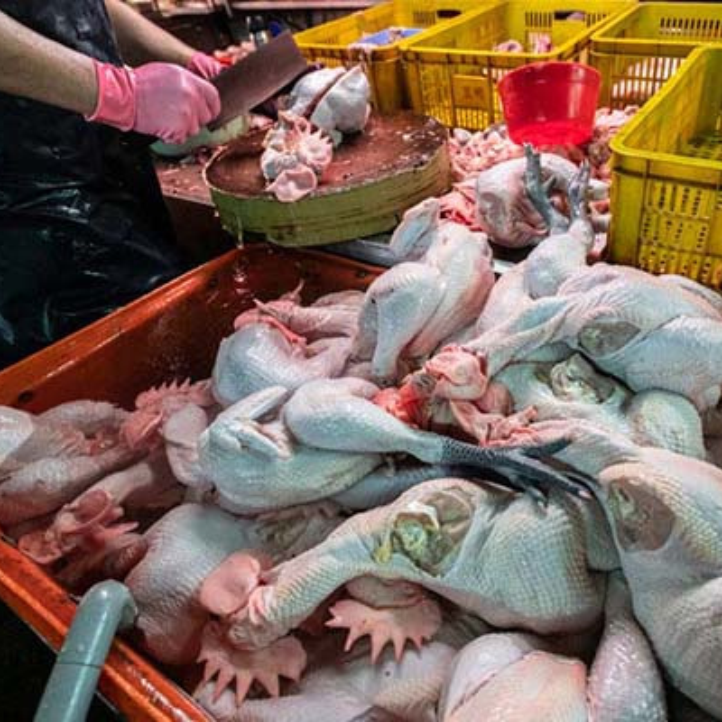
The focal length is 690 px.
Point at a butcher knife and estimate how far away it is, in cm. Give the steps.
Position in the image: (257, 78)
Edge pixels: (208, 125), (296, 46)
Size in pixels = √((296 - 208)² + (125 - 46)²) = 118 px
True size ≈ 20.5 cm
Distance from the camera = focal length × true size / size in pixels = 690 × 20.5 / 118 = 119.9 cm
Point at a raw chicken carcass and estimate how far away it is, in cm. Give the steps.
Position in the image: (426, 555)
Edge pixels: (206, 630), (585, 533)
Size in pixels = √((585 - 206)² + (630 - 533)²) = 391 px
True size ≈ 38.3 cm
Distance from the camera = focal length × true size / size in pixels = 690 × 38.3 / 391 = 67.6 cm
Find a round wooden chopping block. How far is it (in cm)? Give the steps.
Position in the image: (342, 188)
Edge pixels: (217, 208), (450, 161)
Size in pixels = √((450 - 217)² + (208 - 161)²) = 238 px
True size ≈ 38.0 cm
Distance from the camera = focal length × true size / size in pixels = 690 × 38.0 / 238 = 110.2 cm
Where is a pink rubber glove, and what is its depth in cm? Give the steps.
Position in the image: (154, 100)
Edge pixels: (98, 92), (217, 109)
Size in pixels = √((217 - 98)² + (109 - 92)²) = 120 px
True size ≈ 18.1 cm
Distance from the camera = focal length × true size / size in pixels = 690 × 18.1 / 120 = 104.1 cm
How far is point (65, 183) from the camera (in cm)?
107.7
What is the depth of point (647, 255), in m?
0.958
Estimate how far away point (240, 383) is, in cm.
88.8
